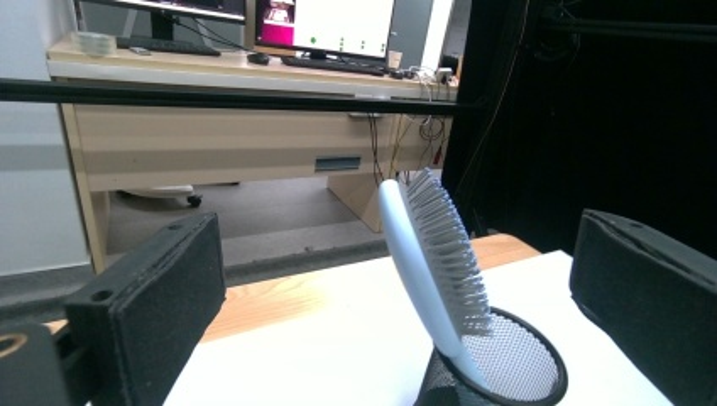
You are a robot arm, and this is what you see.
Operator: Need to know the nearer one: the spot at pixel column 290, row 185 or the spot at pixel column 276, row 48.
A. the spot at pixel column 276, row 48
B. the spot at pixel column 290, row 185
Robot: A
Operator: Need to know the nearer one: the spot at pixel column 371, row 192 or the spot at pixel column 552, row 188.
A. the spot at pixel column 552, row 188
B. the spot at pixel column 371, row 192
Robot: A
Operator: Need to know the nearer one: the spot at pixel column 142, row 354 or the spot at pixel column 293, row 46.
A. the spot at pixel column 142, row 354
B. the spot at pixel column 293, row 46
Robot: A
